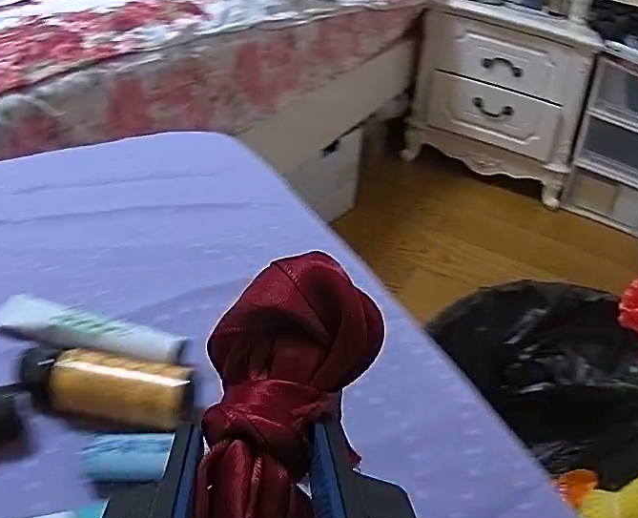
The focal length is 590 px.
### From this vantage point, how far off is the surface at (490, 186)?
184.2 centimeters.

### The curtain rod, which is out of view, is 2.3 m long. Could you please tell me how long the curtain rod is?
The curtain rod is 2.3 m long.

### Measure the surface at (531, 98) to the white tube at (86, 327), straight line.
166.8 centimeters.

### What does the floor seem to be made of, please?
The floor seems to be made of wood.

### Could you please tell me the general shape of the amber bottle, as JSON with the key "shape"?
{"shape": "cylindrical"}

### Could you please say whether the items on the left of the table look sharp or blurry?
Rather blurry

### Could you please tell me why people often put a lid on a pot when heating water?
A lid keeps heat in, so the water boils sooner.

